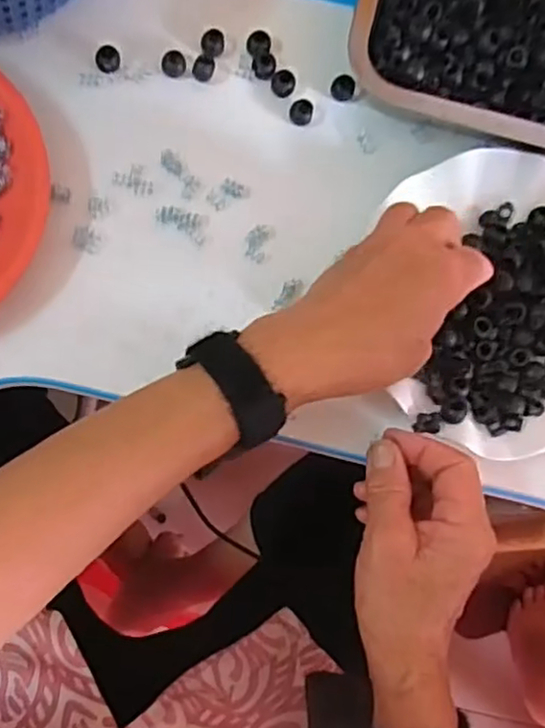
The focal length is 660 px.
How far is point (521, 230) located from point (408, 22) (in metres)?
0.148

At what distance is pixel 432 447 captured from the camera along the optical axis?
0.385m

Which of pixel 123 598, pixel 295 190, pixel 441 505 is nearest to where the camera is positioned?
pixel 441 505

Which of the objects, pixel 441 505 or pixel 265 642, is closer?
pixel 441 505

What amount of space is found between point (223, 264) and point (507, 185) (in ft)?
0.608

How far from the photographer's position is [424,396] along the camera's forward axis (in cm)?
42.0

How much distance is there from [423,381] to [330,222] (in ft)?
0.392

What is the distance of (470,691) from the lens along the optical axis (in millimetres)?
1023

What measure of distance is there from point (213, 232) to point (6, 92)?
0.152 metres

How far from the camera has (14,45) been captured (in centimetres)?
43.7

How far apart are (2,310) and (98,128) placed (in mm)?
135

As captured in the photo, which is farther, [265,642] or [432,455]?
[265,642]

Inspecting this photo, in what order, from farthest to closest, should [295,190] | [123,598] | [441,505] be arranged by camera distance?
[123,598], [295,190], [441,505]

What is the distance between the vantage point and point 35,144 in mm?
407

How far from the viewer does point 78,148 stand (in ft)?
1.422

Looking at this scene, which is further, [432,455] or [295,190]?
[295,190]

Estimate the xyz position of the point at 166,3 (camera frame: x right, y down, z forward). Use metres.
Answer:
(-0.074, -0.235, 0.468)

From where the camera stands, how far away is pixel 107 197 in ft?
1.415

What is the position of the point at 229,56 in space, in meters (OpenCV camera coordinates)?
(-0.032, -0.198, 0.466)

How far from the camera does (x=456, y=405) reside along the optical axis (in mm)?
409

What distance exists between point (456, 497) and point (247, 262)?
0.627ft

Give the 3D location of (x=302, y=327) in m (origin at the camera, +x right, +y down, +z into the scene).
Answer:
(0.012, -0.015, 0.327)

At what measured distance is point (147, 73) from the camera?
453 millimetres
